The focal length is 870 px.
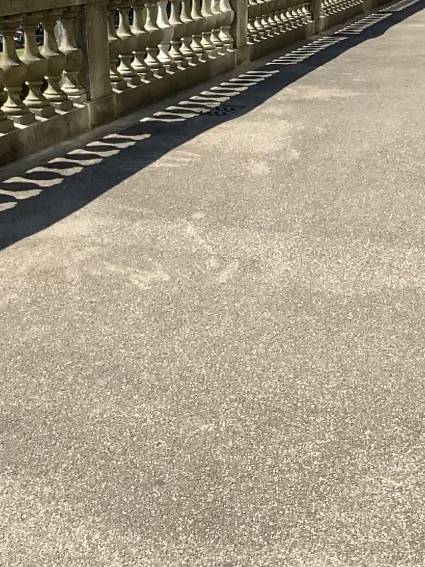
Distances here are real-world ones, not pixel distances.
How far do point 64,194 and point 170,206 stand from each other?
666 millimetres

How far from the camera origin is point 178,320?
345cm

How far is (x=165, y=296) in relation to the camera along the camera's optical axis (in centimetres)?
366

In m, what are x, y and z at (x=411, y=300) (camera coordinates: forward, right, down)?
(3.61, 0.83, 0.07)

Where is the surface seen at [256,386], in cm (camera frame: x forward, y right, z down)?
(298, 15, 35)

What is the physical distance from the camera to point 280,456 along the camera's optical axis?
2.59m

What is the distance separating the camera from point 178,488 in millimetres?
2449

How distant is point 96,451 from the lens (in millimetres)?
2622

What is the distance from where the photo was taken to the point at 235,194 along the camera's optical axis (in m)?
4.94

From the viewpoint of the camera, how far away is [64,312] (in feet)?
11.5

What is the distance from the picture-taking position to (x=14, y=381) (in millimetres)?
3005

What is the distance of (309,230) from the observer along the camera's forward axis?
4.37 m

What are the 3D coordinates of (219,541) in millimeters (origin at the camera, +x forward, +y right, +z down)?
(2238, 18, 656)
